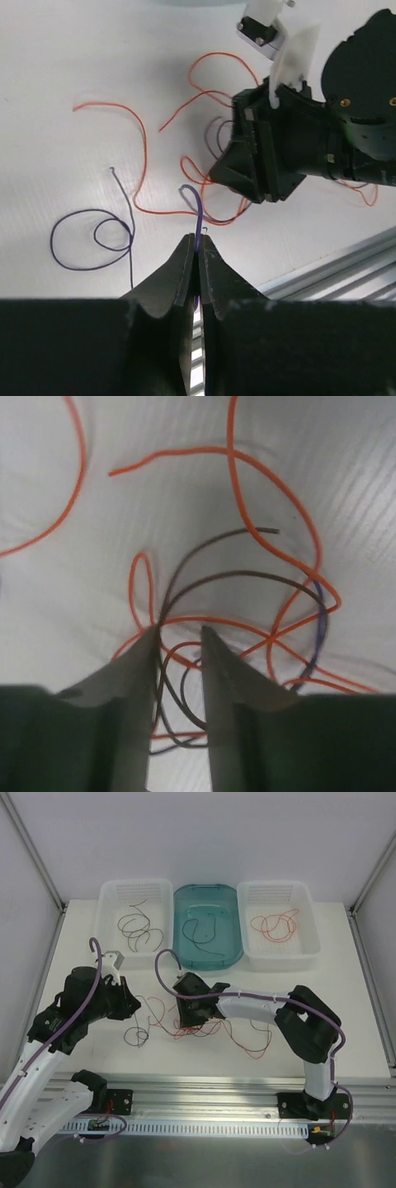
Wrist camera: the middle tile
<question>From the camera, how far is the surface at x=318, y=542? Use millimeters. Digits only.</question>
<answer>128</answer>
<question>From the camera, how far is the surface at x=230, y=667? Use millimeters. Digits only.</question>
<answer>103</answer>
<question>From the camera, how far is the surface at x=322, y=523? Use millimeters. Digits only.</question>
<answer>125</answer>
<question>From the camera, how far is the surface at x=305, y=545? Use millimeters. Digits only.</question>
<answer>130</answer>
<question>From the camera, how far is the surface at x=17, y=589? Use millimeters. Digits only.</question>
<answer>177</answer>
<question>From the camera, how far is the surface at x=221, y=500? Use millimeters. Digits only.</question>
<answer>130</answer>
